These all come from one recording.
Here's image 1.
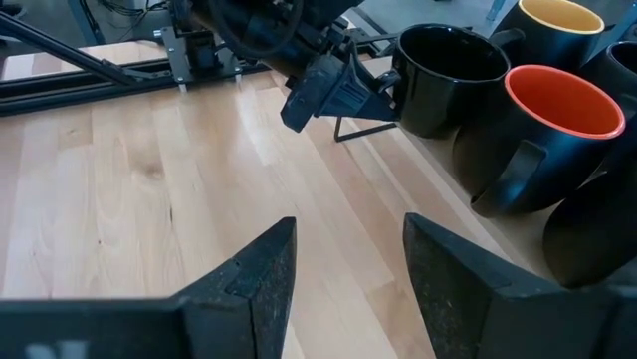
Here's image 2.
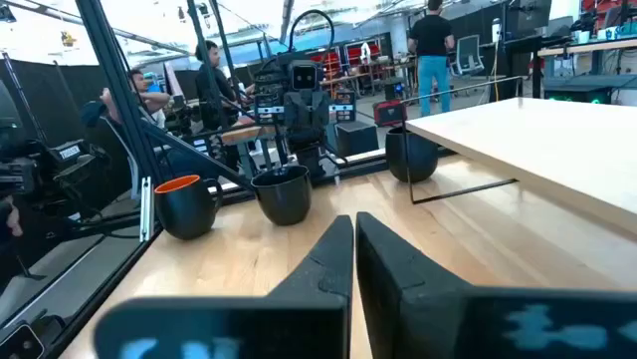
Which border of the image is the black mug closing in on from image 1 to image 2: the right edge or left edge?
Left edge.
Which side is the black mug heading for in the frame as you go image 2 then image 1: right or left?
Right.
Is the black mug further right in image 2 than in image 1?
No.
